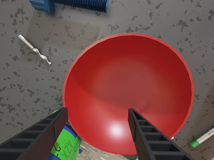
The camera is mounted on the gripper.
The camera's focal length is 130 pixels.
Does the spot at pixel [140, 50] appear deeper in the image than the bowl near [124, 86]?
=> no
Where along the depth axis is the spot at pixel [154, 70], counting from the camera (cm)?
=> about 21.0 cm
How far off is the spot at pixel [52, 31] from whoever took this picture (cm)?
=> about 21.1 cm
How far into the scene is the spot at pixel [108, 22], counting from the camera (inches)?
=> about 8.1 in
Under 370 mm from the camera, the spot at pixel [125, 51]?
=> yes
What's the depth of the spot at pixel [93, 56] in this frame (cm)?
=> about 18.7 cm
